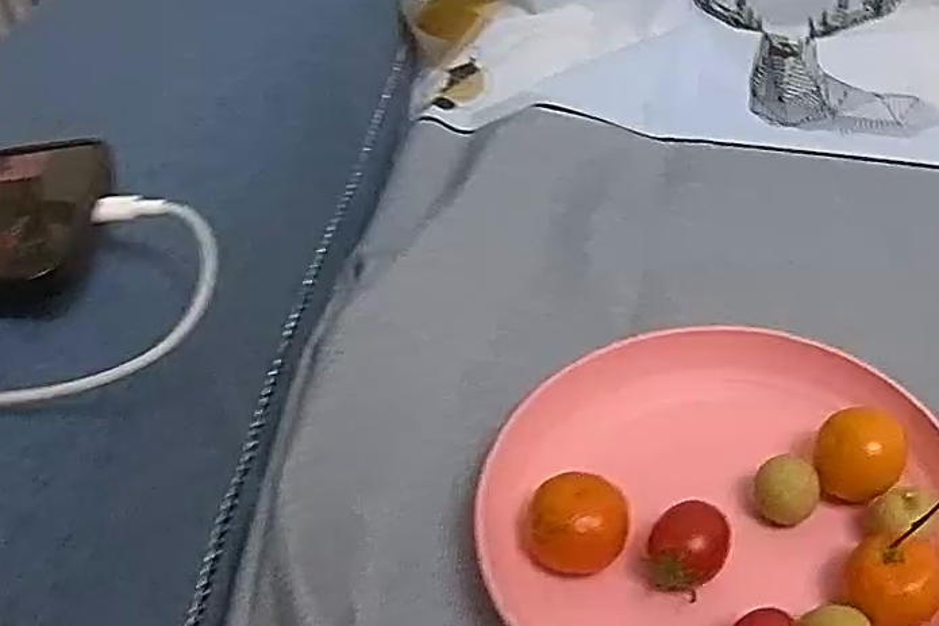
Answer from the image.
Prompt: Does hugging the left side of the frame give more or less clearance from the red tomato at (x=689, y=542) than hugging the right side?
Response: more

Prompt: Scanned at equal distance, which of the red tomato at (x=689, y=542) or the pink plate at (x=674, y=414) would fill fewer pixels of a time-of-flight sensor's image?
Response: the red tomato

